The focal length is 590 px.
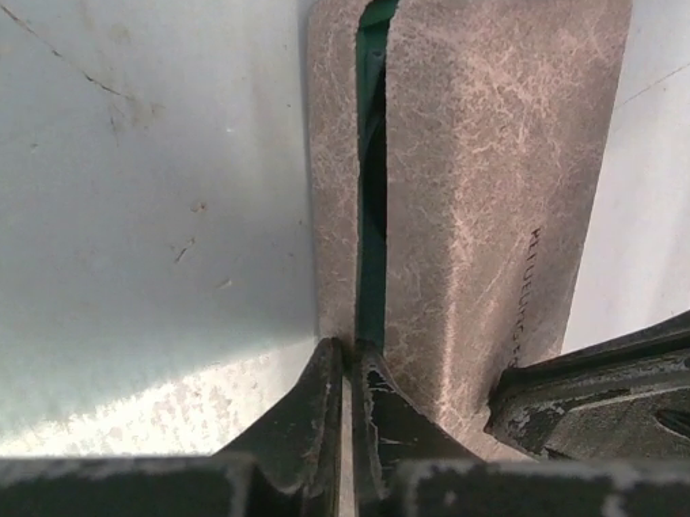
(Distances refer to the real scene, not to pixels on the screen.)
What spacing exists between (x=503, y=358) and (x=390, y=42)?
3.19 inches

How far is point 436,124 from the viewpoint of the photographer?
9.5 centimetres

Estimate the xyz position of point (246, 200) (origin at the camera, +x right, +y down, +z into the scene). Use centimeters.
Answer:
(-2.0, -1.2, 12.1)

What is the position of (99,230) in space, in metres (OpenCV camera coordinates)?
(-0.043, -0.005, 0.104)

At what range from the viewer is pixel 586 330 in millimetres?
269

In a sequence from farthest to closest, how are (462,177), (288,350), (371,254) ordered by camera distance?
(288,350), (371,254), (462,177)

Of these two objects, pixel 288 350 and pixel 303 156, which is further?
pixel 288 350

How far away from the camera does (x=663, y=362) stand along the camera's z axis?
13.0 cm

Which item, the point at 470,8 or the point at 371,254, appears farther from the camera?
the point at 371,254

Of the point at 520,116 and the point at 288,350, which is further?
the point at 288,350

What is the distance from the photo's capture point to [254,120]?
0.377ft

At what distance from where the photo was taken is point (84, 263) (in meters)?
0.105

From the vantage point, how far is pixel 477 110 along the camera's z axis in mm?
94

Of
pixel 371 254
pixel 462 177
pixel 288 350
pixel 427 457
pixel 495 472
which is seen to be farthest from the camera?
pixel 288 350

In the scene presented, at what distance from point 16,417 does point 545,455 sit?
113 millimetres

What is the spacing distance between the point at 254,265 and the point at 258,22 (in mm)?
50

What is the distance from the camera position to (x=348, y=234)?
0.398 feet

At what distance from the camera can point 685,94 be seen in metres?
0.233

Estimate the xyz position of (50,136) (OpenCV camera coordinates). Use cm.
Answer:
(-4.6, -1.9, 9.3)

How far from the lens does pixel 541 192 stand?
0.122 m

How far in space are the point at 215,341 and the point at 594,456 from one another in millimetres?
92

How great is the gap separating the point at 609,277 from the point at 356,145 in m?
0.193

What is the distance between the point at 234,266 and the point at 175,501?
0.096 m
